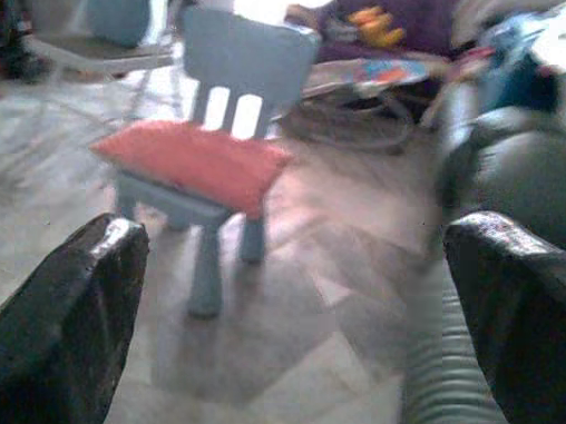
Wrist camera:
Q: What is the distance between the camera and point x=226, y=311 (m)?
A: 1.078 m.
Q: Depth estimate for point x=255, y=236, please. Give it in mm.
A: 1222 mm.
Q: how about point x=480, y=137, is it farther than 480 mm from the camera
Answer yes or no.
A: Yes.
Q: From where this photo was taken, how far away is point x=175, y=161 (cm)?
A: 96.9 cm.
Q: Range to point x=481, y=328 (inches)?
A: 3.5 in.
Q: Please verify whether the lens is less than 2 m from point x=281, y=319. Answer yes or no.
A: Yes.
